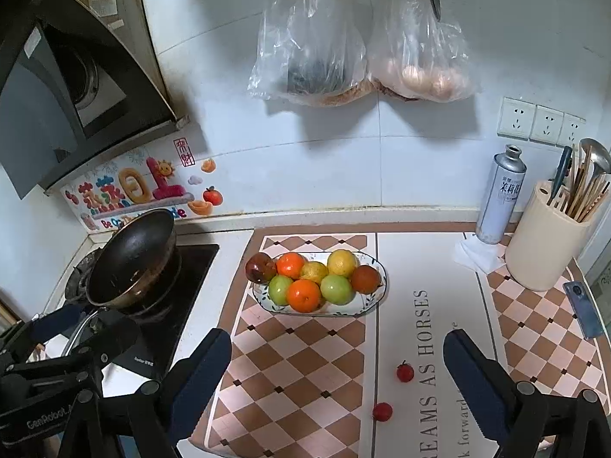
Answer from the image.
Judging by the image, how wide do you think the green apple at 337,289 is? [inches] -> 2.2 inches
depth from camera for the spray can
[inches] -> 17.4 inches
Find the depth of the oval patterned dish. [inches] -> 20.2 inches
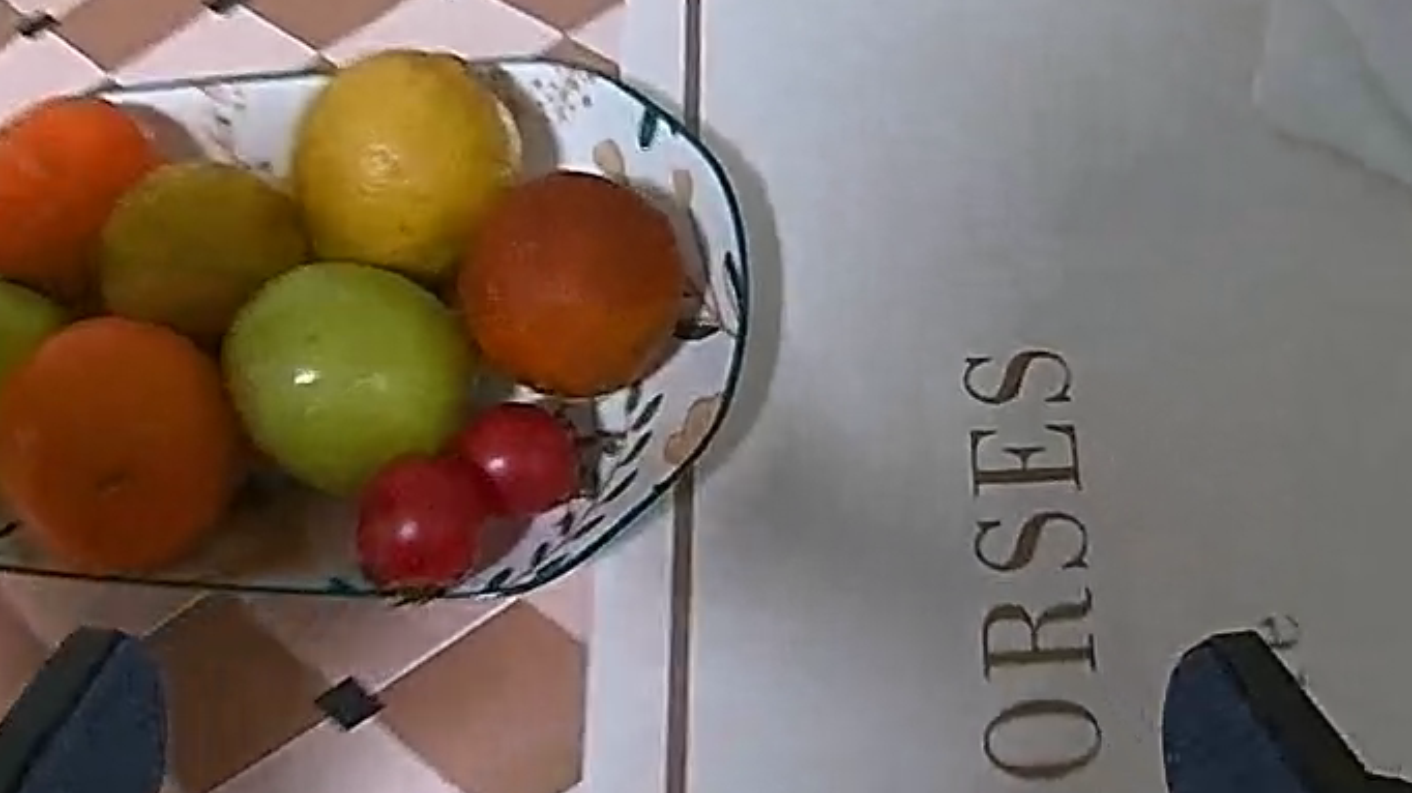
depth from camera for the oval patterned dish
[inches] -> 12.3 inches
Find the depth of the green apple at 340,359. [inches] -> 11.4 inches
